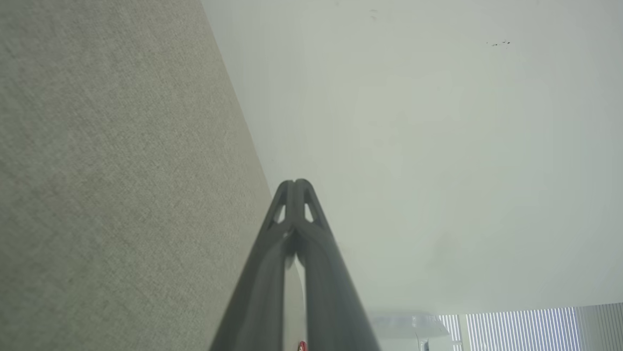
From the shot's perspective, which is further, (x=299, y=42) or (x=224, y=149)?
(x=299, y=42)

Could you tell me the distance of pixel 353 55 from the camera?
0.55 m

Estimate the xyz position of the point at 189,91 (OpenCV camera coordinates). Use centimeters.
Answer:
(-11.2, -7.7, 23.8)

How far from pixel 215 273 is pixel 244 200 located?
0.333 feet

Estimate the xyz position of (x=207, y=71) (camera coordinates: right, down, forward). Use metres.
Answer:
(-0.112, -0.113, 0.279)

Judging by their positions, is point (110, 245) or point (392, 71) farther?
point (392, 71)

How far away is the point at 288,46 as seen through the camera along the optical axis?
0.54m

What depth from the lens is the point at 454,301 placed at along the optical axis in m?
0.94

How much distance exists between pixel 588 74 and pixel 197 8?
0.74 m

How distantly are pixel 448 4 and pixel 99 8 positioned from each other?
0.55 metres

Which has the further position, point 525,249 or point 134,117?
point 525,249

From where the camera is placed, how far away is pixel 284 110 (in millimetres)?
631

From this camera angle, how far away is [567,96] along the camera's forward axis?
547 mm

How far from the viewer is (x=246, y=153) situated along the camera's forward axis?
0.36 meters

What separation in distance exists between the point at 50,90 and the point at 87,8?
6.0 centimetres

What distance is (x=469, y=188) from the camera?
0.69 m

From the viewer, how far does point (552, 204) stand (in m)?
0.70
